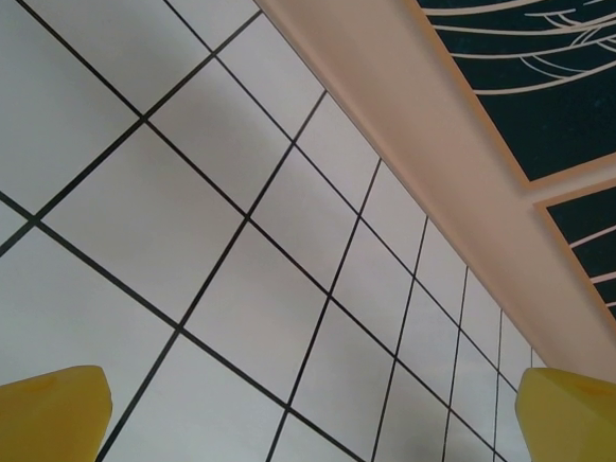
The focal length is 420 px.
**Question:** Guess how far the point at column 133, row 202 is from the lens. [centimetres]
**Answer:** ~26.0 cm

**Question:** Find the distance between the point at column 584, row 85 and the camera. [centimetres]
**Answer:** ~39.5 cm

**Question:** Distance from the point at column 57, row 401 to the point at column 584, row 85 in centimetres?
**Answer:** ~47.5 cm

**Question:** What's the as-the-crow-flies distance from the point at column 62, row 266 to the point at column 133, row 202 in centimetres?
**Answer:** ~5.7 cm

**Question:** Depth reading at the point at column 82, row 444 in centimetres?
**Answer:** ~8.2 cm

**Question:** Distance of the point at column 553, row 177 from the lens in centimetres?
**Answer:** ~47.0 cm

